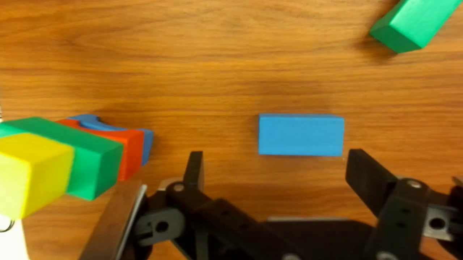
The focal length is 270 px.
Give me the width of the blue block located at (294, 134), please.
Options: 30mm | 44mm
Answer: 30mm
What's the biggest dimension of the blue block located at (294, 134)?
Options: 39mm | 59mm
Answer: 59mm
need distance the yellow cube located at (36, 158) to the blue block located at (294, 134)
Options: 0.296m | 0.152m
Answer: 0.152m
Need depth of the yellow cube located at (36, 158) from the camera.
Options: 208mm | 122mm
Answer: 122mm
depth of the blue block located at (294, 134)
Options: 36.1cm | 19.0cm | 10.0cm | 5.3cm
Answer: 19.0cm
